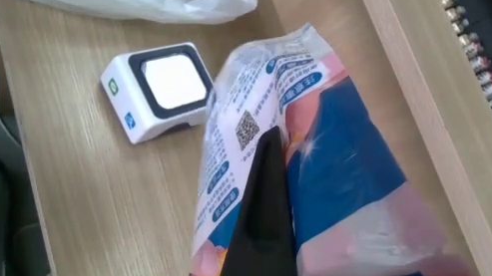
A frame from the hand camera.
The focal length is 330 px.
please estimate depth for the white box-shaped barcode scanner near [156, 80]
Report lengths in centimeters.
36.0

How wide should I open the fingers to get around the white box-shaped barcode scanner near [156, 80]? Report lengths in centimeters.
11.7

